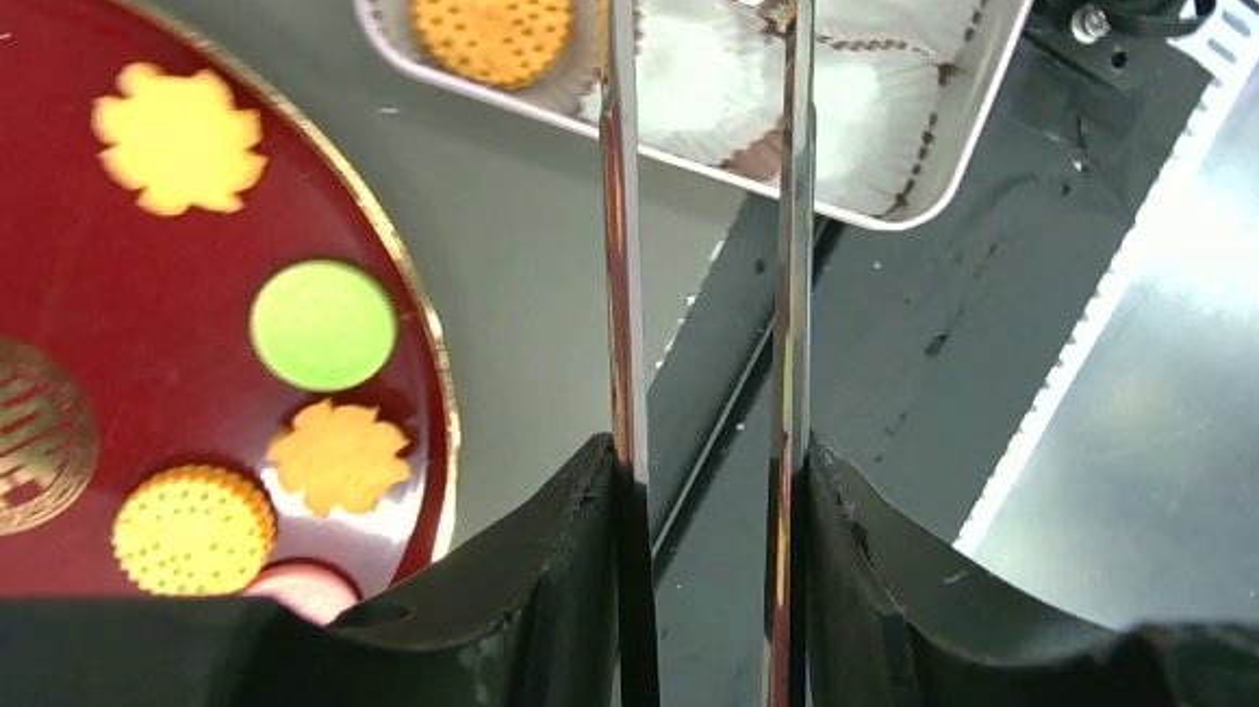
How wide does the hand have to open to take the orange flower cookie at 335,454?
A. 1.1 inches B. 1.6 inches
B
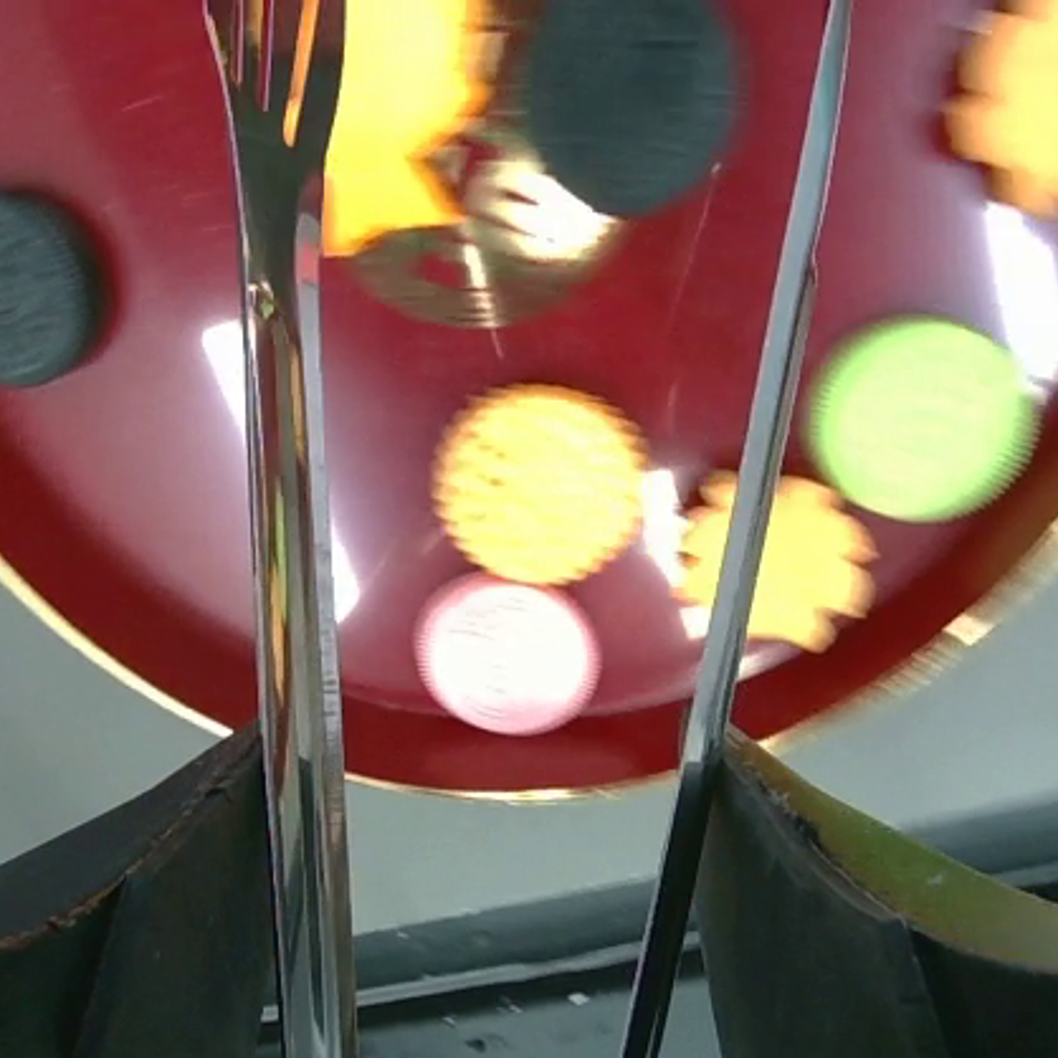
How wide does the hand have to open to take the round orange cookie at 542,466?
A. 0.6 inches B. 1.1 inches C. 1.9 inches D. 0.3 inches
C
